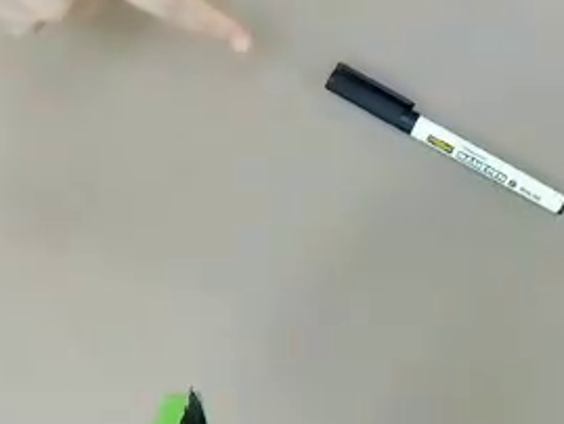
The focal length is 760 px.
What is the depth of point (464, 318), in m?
0.407
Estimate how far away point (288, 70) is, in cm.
40.0
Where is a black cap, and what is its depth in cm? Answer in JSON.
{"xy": [349, 82], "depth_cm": 38.8}
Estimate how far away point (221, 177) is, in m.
0.415
